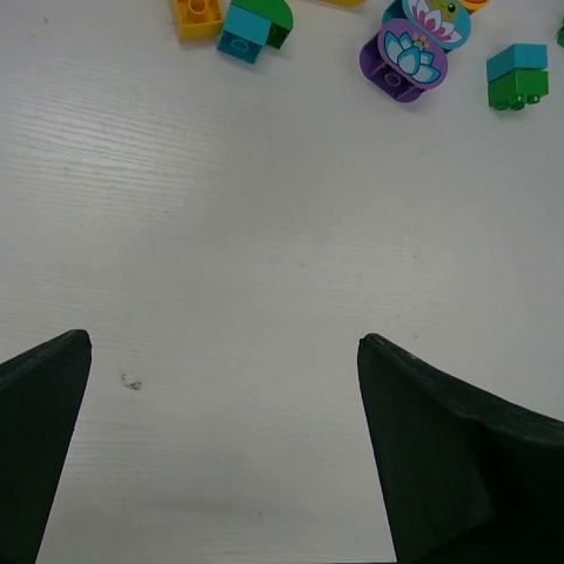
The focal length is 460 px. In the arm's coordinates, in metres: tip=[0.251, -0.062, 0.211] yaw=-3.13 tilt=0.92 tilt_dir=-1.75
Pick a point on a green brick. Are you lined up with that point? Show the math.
Green brick: pixel (522, 87)
Where the gripper would land, going straight down: (168, 315)
Error right in the picture ~ 0.278 m
Error up in the picture ~ 0.183 m
Picture right, in the arm's axes = (cos(yaw), sin(yaw)) = (cos(-3.13), sin(-3.13)) = (-1.000, -0.012)
Picture up, in the arm's axes = (-sin(yaw), cos(yaw)) = (0.012, -1.000)
Move = error right * picture right + error up * picture up = 0.278 * (-1.000, -0.012) + 0.183 * (0.012, -1.000) = (-0.276, -0.186) m
Target = tip + move = (0.251, -0.062) + (-0.276, -0.186) = (-0.025, -0.248) m
Length of the move = sqrt((-0.276)**2 + (-0.186)**2) = 0.333 m
Lined up (within 0.02 m)? 0.333 >= 0.02, so no
